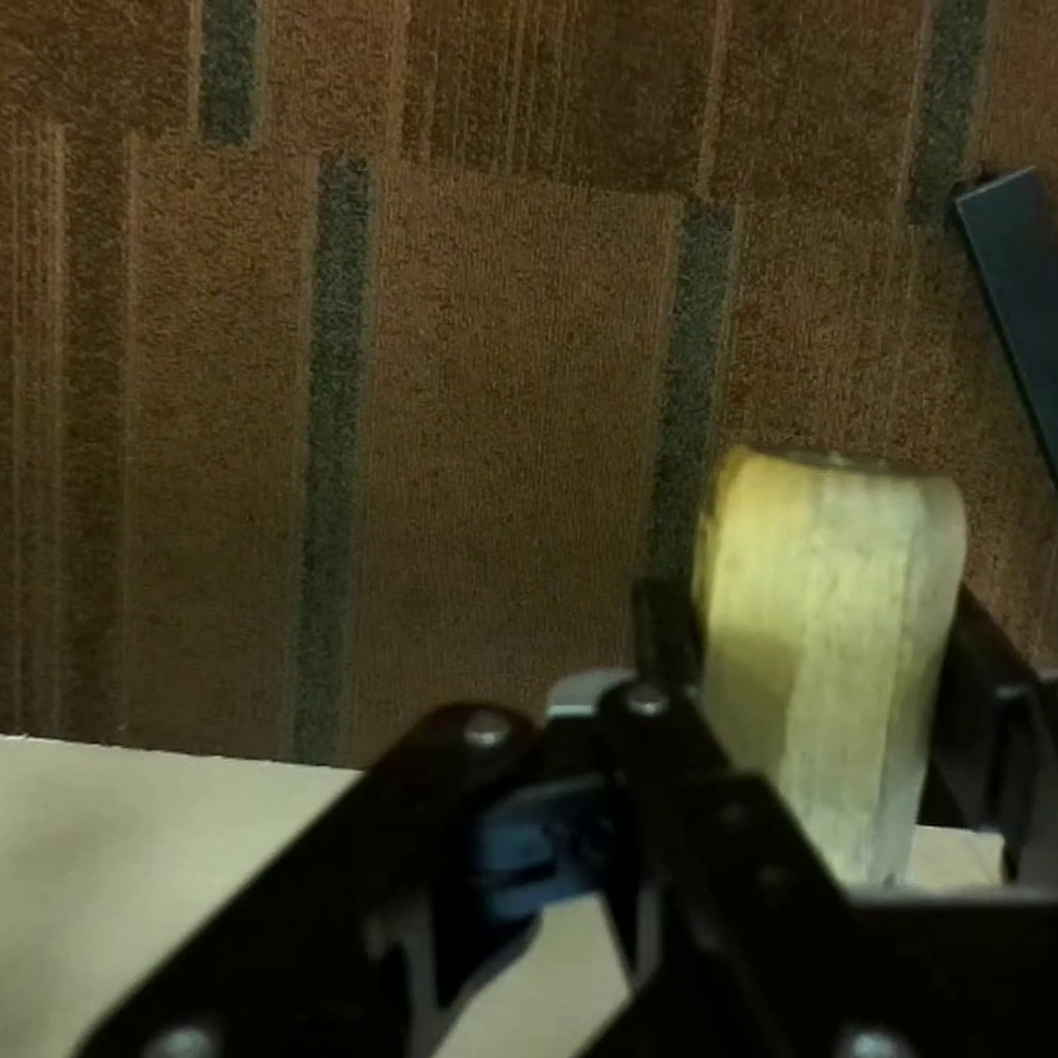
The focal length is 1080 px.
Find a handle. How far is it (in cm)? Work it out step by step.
Position in the image: (828, 573)
Edge pixels: (703, 643), (936, 688)
Size in pixels = √((936 − 703)² + (688 − 643)²) = 237 px
True size ≈ 3.2 cm
Distance = focal length × true size ÷ size in pixels = 1080 × 3.2 ÷ 237 = 14.6 cm
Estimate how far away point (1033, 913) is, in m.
0.094
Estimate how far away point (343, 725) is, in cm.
108.5
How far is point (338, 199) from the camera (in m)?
0.984
